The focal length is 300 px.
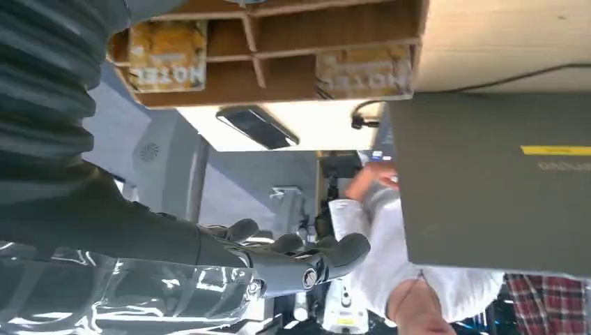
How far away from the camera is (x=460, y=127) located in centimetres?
37.3

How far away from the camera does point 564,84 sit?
0.386m

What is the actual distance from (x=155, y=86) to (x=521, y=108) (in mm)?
430

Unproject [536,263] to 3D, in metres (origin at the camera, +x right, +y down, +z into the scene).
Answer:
(0.206, 0.080, 0.255)

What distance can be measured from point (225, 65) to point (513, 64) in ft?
1.149

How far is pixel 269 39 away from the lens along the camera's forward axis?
0.193 m

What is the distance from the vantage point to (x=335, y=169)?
2.709m

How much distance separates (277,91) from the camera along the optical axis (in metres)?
0.207

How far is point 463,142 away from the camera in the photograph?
356 mm

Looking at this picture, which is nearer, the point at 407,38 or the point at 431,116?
the point at 407,38

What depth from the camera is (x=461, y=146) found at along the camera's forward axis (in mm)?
353

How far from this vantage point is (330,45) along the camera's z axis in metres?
0.182

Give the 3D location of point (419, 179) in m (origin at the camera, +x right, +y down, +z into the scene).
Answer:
(0.134, 0.010, 0.328)

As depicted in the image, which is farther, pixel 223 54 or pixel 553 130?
pixel 553 130

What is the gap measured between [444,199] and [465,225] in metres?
0.033

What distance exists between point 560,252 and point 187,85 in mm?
333

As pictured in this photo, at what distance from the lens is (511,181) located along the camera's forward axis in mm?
313

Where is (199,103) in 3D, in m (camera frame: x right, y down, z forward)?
(-0.069, -0.047, 0.215)

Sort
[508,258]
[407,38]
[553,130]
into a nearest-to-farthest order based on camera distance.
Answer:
[407,38] → [508,258] → [553,130]

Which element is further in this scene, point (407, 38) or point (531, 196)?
point (531, 196)

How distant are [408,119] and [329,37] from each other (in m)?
0.244

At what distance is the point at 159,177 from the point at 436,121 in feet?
4.151

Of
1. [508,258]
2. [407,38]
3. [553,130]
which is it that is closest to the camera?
[407,38]
